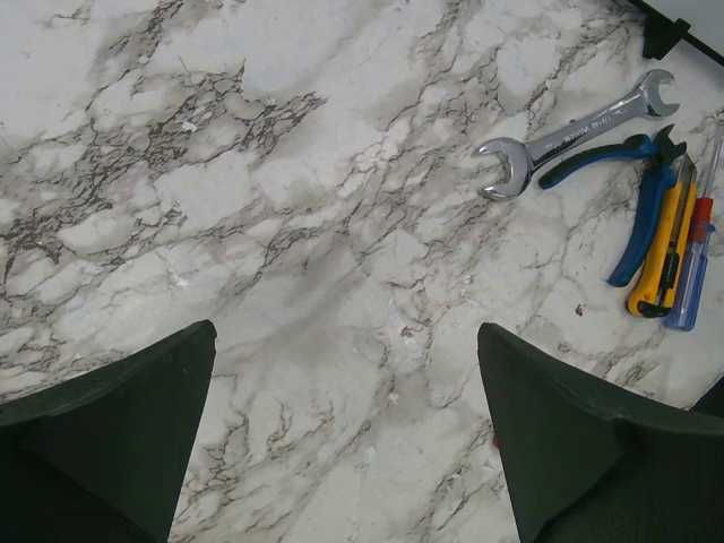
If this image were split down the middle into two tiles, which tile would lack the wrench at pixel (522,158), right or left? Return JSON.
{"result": "left"}

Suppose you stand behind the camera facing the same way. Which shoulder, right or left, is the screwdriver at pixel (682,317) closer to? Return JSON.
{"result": "right"}

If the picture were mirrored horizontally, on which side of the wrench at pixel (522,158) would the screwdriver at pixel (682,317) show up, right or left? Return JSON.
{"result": "left"}

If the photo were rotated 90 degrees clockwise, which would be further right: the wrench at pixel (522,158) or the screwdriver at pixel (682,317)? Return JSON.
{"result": "the wrench"}

